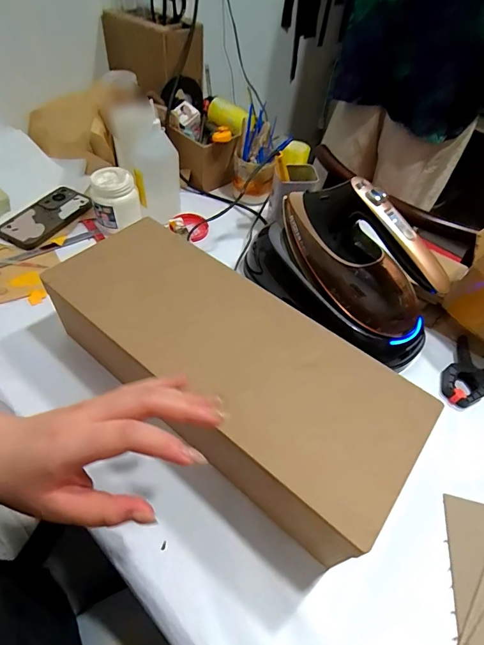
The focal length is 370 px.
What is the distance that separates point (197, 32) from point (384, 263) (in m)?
0.631

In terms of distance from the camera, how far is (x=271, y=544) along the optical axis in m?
0.382

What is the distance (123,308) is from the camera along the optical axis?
475 mm

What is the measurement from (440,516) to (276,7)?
1.285 meters

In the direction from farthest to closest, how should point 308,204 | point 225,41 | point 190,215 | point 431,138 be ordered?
1. point 431,138
2. point 225,41
3. point 190,215
4. point 308,204

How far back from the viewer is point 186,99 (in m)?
0.806

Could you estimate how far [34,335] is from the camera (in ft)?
1.701

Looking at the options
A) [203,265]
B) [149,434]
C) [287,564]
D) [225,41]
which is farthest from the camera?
[225,41]

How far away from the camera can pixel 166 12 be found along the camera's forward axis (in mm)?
743

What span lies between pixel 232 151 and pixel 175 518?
0.651 metres

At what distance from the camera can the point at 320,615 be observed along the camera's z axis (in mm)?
350

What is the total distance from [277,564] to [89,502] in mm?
221

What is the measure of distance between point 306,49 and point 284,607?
154.3 centimetres

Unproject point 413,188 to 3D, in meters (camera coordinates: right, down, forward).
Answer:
(0.542, -0.425, 1.183)

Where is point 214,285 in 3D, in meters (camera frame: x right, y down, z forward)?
(-0.035, -0.048, 0.477)

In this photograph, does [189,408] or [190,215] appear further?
[190,215]

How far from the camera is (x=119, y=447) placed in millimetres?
237

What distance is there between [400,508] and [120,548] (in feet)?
0.982

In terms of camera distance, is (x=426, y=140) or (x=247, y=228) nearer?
(x=247, y=228)

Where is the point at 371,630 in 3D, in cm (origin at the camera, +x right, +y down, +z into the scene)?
(12.1, 28.8, 35.0)

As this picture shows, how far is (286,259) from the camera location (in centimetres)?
53.8

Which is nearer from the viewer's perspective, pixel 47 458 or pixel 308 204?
pixel 47 458

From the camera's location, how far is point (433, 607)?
0.362 m
